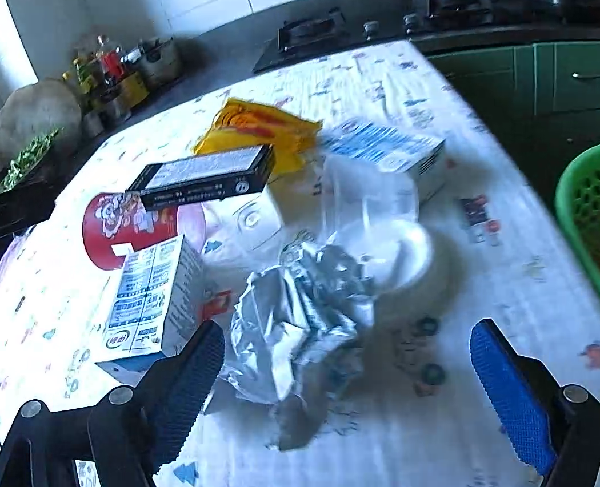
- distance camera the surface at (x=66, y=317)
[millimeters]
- Around 317 mm
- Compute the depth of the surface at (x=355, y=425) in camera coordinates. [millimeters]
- Around 164 mm
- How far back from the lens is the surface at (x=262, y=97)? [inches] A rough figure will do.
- Around 23 in
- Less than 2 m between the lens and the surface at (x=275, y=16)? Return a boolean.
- True
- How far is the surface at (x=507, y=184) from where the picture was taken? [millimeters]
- Around 245 mm
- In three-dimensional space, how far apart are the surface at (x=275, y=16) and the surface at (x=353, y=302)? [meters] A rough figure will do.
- Around 1.22 m
